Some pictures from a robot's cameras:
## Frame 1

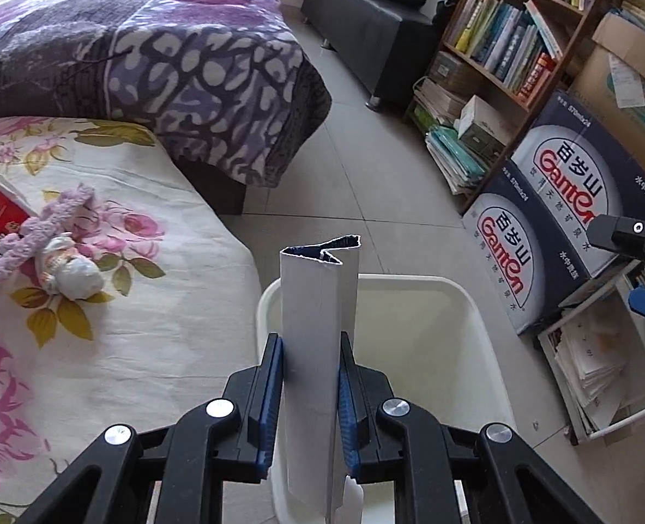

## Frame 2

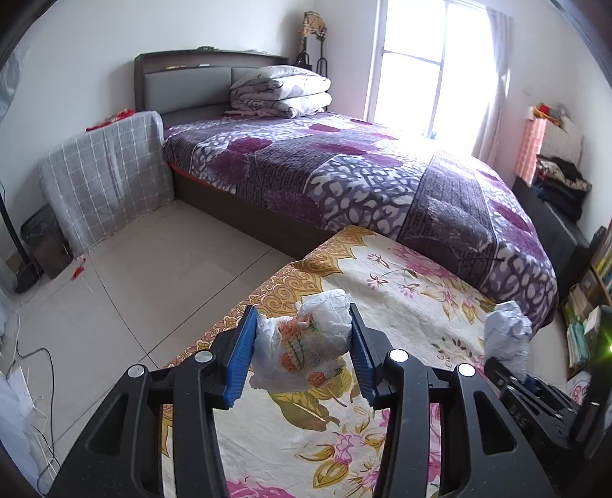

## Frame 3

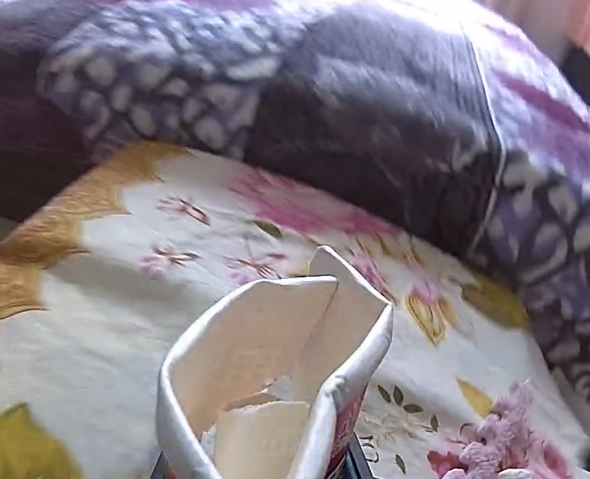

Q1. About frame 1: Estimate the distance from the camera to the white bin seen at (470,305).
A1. Approx. 32 cm.

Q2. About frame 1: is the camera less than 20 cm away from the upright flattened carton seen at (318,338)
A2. Yes.

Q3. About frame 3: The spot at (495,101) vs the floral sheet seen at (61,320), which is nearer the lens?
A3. The floral sheet seen at (61,320).

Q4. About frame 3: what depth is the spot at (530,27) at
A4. Approx. 196 cm.

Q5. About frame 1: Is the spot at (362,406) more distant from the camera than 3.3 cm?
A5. Yes.

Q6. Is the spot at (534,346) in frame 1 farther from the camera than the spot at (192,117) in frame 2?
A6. No.

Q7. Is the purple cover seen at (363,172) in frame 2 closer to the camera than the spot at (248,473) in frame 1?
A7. No.

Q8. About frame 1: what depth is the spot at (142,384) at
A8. Approx. 19 cm.

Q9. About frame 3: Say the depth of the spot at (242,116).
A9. Approx. 48 cm.

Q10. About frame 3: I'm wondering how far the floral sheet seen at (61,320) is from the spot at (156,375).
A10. Approx. 9 cm.

